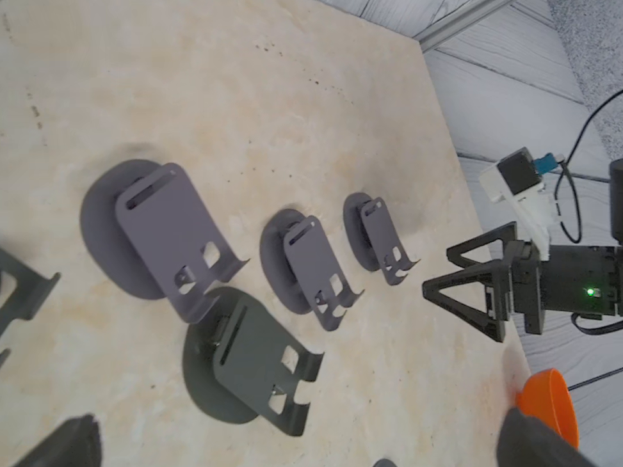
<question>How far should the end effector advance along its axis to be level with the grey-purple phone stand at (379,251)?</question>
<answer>The grey-purple phone stand at (379,251) is 31.1 centimeters ahead.</answer>
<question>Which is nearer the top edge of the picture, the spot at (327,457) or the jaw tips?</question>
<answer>The jaw tips are nearer the top of the picture than the spot at (327,457).</answer>
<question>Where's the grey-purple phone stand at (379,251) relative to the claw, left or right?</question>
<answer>Should be right.</answer>
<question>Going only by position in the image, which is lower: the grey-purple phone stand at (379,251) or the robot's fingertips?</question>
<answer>In the image, the robot's fingertips appear lower than the grey-purple phone stand at (379,251).</answer>
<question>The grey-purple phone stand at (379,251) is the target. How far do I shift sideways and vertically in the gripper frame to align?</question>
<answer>To line the gripper up with the grey-purple phone stand at (379,251) in its own frame, it should move 9.5 centimeters to the right and 17.1 centimeters down.</answer>
